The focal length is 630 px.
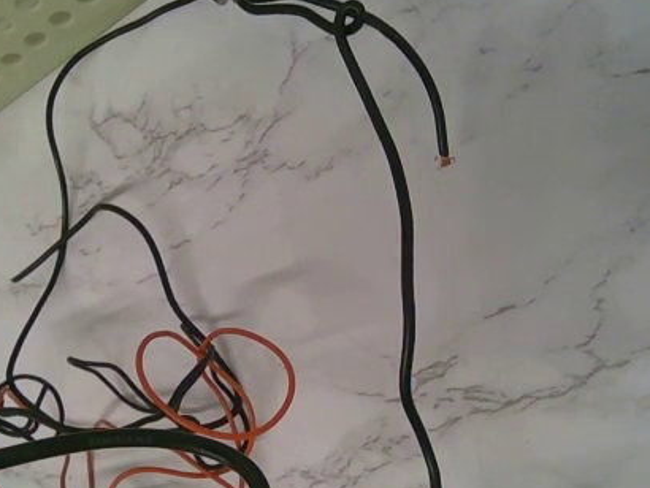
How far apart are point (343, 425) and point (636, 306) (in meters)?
0.09

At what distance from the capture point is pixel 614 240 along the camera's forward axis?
6.73 inches

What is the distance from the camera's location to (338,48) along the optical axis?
0.681 ft

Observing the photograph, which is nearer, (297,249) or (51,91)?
(297,249)

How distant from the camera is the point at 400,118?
19.8cm

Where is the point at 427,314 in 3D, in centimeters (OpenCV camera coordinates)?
(3.0, 2.1, 18.8)

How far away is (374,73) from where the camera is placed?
203 millimetres

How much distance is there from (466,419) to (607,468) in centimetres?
3.7

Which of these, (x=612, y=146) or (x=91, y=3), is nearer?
(x=612, y=146)

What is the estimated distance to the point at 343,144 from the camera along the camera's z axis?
0.20 meters

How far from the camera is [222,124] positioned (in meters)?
0.23

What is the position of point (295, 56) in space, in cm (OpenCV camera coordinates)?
(-1.0, -6.2, 21.5)

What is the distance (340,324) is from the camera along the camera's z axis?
0.20m

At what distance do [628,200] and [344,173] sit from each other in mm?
80

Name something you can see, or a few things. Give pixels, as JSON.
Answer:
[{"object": "black cable", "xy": [65, 442]}]

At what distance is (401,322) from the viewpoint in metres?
0.19

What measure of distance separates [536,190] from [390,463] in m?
0.09
